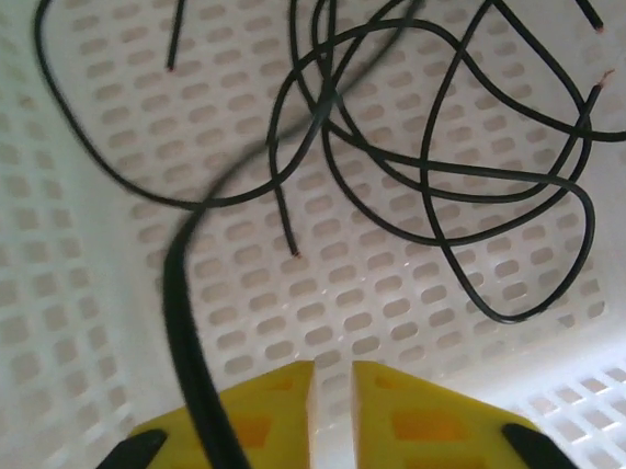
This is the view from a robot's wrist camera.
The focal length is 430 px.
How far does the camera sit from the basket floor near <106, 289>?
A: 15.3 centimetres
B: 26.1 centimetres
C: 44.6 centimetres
A

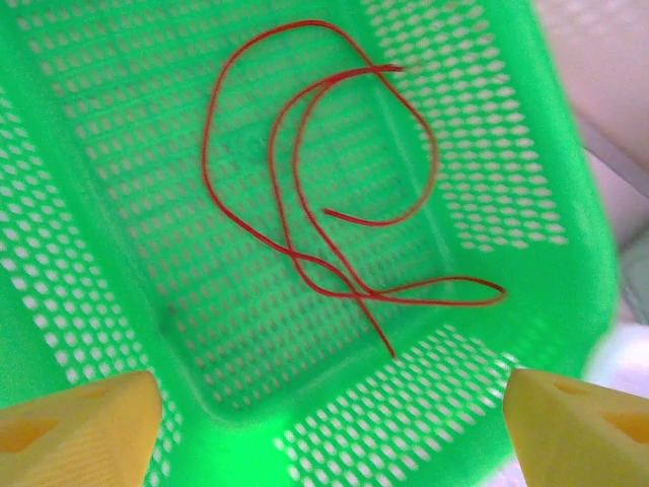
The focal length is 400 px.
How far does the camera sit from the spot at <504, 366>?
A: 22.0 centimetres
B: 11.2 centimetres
A

